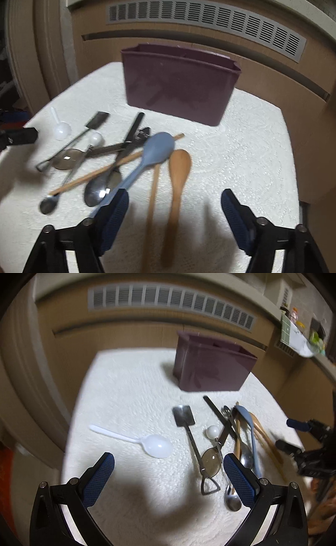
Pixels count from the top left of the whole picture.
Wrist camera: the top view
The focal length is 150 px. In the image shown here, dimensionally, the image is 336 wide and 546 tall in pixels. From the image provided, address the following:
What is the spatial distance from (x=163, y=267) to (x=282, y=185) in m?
0.201

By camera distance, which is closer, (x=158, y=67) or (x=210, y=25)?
(x=158, y=67)

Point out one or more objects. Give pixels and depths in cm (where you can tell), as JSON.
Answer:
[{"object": "maroon holder box", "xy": [178, 85], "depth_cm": 22.0}, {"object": "grey vent", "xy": [200, 19]}, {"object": "wooden stick", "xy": [152, 195], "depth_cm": 16.1}, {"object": "wooden spoon", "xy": [179, 164], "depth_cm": 18.5}, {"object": "blue spoon", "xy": [158, 147], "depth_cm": 18.6}]

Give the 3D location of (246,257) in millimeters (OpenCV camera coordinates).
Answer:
(85, 129, 108)

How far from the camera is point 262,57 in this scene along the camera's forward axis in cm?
30.4

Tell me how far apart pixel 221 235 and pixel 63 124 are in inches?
11.76

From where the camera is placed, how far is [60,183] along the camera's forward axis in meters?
0.158

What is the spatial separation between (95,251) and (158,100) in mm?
230

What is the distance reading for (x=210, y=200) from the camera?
160mm

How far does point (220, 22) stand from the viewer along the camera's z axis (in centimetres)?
28.5

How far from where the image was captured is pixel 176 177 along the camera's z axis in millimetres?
173

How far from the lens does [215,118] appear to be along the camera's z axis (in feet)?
0.791

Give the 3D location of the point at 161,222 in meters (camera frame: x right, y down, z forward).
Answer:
(-0.008, 0.089, 0.140)

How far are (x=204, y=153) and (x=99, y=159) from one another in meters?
0.147

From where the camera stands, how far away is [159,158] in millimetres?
181

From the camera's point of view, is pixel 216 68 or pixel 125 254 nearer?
pixel 125 254

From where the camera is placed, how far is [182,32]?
1.149ft

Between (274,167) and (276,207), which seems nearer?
(276,207)
